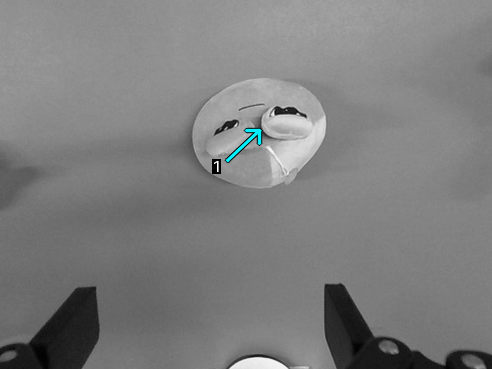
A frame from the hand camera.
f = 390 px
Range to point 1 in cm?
47.0
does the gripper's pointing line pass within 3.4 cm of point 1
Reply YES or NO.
NO
